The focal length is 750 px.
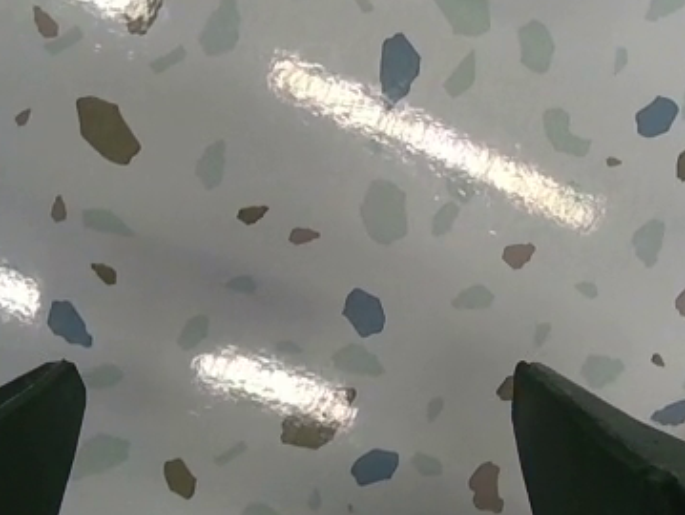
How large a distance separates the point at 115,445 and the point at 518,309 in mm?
132

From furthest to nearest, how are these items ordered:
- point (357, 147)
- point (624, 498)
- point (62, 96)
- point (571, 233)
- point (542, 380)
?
1. point (571, 233)
2. point (357, 147)
3. point (62, 96)
4. point (542, 380)
5. point (624, 498)

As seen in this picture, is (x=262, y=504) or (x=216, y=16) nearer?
(x=216, y=16)

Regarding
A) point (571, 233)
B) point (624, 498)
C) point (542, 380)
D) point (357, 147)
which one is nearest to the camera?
point (624, 498)

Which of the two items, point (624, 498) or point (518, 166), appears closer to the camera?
point (624, 498)

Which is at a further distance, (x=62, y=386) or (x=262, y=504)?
(x=262, y=504)

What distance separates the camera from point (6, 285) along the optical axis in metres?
0.20

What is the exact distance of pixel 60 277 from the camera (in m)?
0.21

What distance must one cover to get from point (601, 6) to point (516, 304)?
0.10m

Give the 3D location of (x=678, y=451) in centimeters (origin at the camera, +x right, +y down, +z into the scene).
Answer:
(4.4, 2.5, 9.7)

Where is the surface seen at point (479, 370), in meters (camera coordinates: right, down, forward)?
(0.044, 0.037, 0.242)

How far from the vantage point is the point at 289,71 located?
21.2 centimetres

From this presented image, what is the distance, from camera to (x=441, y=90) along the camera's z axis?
22.3cm

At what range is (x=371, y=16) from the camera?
8.45 inches

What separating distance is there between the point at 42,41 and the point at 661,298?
209mm

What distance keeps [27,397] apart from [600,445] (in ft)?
0.29

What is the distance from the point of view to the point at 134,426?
8.64 inches

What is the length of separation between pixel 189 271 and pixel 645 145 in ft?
0.49

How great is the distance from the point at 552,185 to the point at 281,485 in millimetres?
127

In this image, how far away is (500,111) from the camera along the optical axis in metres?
0.23

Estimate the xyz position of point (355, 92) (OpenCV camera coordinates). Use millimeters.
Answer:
(4, -48, 217)

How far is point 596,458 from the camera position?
10.4 centimetres

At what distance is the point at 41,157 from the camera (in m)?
0.20
